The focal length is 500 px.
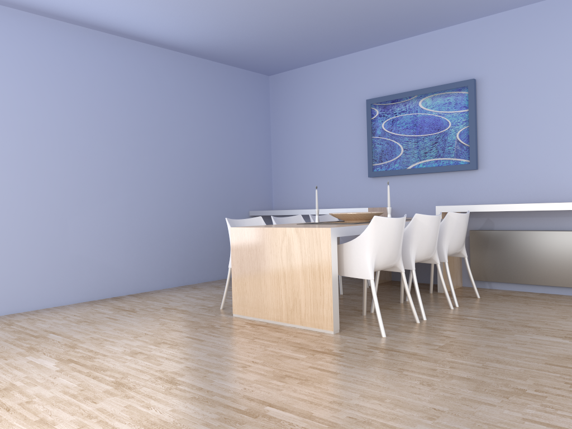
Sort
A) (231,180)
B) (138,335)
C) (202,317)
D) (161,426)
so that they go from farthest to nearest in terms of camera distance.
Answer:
(231,180) → (202,317) → (138,335) → (161,426)

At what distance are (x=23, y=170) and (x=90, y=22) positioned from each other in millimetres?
1556

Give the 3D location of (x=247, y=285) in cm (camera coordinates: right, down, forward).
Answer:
(-30, 55, 388)

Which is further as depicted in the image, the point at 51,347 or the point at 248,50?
the point at 248,50

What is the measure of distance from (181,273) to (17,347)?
8.32 ft

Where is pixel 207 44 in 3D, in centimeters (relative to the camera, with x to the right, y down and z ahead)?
(-87, -188, 549)

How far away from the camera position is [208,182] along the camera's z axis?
602 cm

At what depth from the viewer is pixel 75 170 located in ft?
15.7

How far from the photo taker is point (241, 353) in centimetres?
294

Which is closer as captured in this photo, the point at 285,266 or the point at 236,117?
the point at 285,266

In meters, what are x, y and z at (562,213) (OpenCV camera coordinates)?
(2.51, -0.01, 4.49)

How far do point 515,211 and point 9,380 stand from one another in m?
4.34

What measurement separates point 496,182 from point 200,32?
3.35m

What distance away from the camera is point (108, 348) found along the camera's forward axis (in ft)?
10.3

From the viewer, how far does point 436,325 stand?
3.50m

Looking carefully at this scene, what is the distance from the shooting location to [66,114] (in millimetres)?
4731

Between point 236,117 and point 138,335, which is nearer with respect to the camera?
point 138,335

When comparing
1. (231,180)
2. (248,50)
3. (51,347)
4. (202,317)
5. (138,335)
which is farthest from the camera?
(231,180)

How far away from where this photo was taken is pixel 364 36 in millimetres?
5351

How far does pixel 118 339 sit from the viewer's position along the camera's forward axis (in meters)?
3.37

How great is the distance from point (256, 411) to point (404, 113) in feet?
13.5

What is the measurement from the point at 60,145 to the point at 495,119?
4.20m

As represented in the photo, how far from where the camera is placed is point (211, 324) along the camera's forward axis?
372cm
